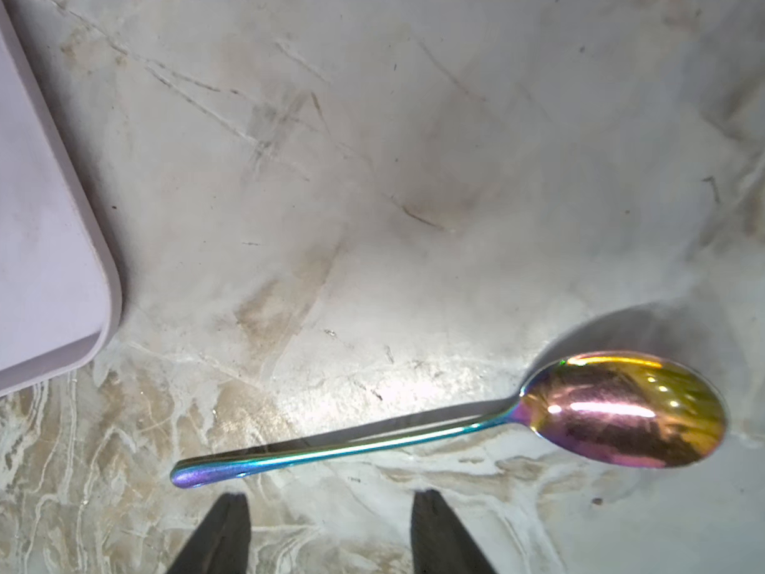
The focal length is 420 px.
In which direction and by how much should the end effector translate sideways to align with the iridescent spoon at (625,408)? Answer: Right 87 millimetres.
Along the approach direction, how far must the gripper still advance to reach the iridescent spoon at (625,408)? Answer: Approximately 35 millimetres.
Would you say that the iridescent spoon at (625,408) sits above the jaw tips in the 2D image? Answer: Yes.
